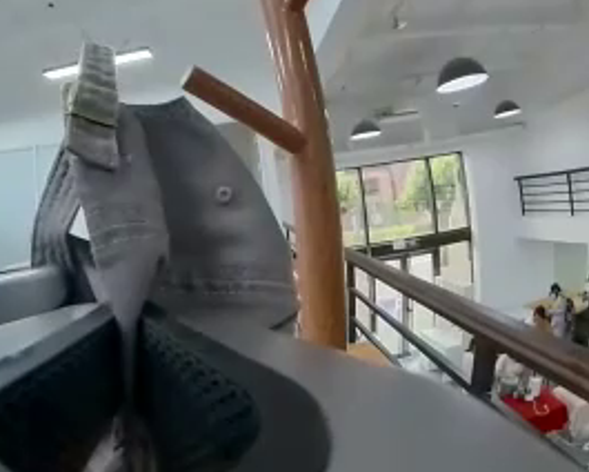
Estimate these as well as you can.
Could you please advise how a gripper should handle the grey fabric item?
Please grip the fabric gently by an edge and lift it slowly so that it doesn't snag on anything nearby.
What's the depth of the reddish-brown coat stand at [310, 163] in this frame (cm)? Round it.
About 23 centimeters.
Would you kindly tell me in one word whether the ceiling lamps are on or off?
On
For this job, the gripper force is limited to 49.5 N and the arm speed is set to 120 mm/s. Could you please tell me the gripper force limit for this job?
The gripper force is limited to 49.5 N.
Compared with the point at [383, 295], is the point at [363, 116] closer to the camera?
Yes.
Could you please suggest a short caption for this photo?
Grey cap near a wooden stand
